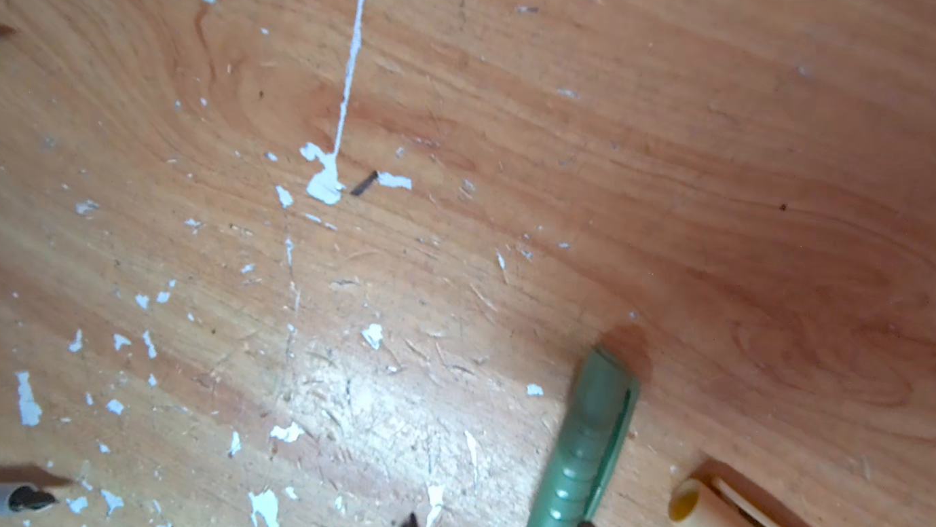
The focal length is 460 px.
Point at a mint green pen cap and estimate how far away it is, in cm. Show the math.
Pixel: (604, 397)
Edge pixels: (554, 447), (614, 468)
Apparent size = √((614 − 554)² + (468 − 447)²) = 64 px
Physical size ≈ 1.8 cm
Distance = focal length × physical size / apparent size = 460 × 1.8 / 64 = 12.9 cm
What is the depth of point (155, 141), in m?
0.139
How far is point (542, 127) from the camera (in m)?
0.120
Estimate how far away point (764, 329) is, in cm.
12.0
